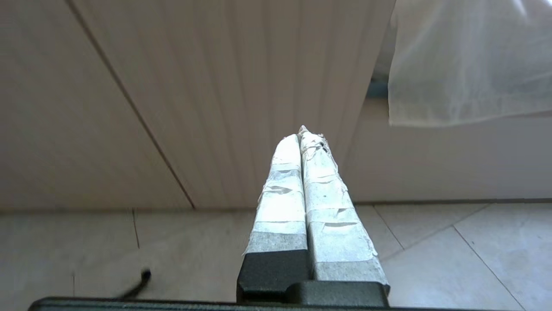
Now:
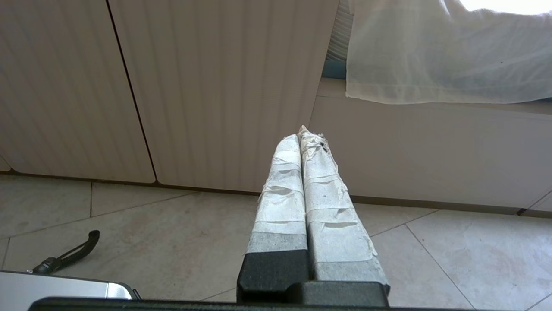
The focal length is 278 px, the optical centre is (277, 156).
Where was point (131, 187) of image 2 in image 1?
[170, 210]
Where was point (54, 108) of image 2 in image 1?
[84, 162]
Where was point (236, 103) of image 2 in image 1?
[266, 142]
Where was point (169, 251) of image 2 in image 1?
[217, 276]
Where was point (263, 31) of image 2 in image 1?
[291, 77]
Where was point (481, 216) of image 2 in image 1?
[540, 208]
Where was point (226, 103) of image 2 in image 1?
[256, 143]
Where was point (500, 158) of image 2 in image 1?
out of view
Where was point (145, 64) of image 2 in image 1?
[164, 120]
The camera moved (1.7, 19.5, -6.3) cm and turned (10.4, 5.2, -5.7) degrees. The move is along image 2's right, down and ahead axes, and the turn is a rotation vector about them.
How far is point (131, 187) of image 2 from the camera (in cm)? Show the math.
In image 1: (170, 210)
Lens distortion: small
With the camera's turn undone = (170, 210) rotated by (-10.4, -5.2, 5.7) degrees = (125, 255)
Shift in y = 255 - 187 = 68 px
Pixels from centre = 255 - 156 = 99 px
Depth = (focal length * move down - pixels from centre * move ahead) / shift = (278 * 19.5 - 99 * (-6.3)) / 68 = (5421 - (-623.7)) / 68 = 6044.7 / 68 = 88.9 cm
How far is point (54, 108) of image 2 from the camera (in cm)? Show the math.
In image 1: (84, 162)
Lens distortion: small
With the camera's turn undone = (84, 162) rotated by (-10.4, -5.2, 5.7) degrees = (38, 193)
Shift in y = 193 - 108 = 85 px
Pixels from centre = 193 - 156 = 37 px
Depth = (focal length * move down - pixels from centre * move ahead) / shift = (278 * 19.5 - 37 * (-6.3)) / 85 = (5421 - (-233.1)) / 85 = 5654.1 / 85 = 66.5 cm
